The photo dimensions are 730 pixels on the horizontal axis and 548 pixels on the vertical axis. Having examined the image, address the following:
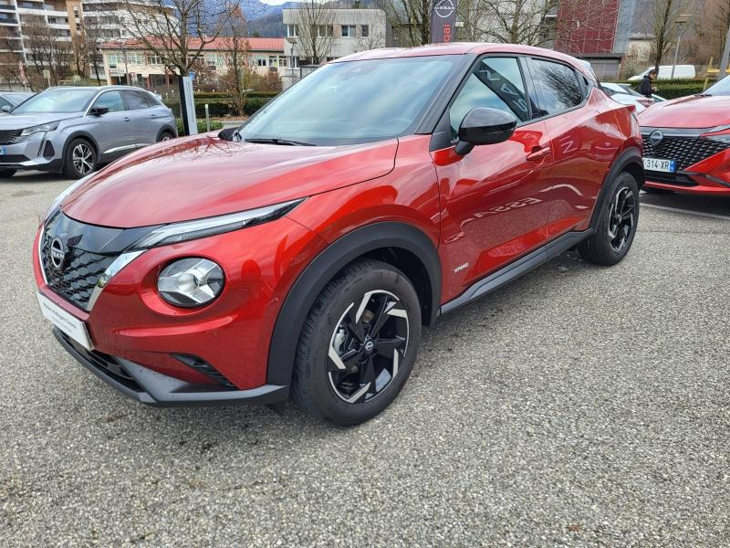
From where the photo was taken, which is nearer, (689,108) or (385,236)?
(385,236)

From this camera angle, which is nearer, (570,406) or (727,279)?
(570,406)

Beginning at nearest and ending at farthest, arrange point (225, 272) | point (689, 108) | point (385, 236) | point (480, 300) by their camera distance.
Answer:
point (225, 272) < point (385, 236) < point (480, 300) < point (689, 108)

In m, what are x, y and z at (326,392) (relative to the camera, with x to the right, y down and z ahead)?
(-0.15, 0.46, 2.12)

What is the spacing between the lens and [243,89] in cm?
3069

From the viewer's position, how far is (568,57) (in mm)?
3893

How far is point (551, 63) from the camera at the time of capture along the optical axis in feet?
11.7

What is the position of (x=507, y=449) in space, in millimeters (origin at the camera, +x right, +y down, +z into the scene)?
(572, 703, 2186)

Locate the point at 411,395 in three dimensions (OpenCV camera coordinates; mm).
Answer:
(221, 574, 2572)

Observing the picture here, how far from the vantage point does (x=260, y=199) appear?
191cm

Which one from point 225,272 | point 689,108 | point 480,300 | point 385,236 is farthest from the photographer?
point 689,108

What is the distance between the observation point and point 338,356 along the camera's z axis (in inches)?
83.9

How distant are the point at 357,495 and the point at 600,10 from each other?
24.2 meters

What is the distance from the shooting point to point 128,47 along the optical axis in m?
24.0

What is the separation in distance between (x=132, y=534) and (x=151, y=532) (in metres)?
0.06

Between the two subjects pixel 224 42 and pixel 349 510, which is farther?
pixel 224 42

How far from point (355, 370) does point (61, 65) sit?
65831 mm

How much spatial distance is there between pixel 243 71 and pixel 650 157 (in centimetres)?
3126

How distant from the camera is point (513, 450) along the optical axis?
218 centimetres

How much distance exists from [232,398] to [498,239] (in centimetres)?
163

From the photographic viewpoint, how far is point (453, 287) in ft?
8.74

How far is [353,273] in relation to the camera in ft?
6.94

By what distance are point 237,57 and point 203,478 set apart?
1272 inches
